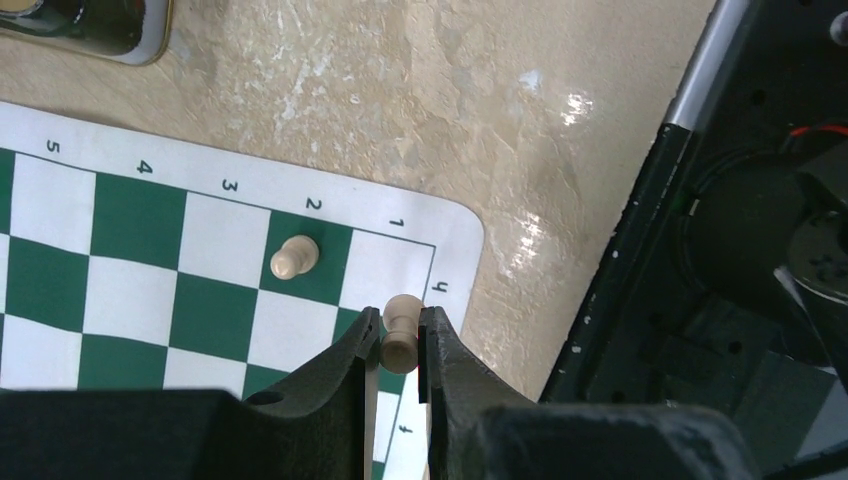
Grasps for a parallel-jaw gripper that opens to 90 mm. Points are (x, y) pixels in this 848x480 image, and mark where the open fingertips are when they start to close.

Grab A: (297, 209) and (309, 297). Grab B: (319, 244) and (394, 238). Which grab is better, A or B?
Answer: A

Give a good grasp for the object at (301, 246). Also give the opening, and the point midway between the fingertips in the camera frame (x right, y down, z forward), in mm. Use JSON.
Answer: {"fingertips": [[263, 255], [337, 253]], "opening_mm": 32, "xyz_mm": [-56, 4, 186]}

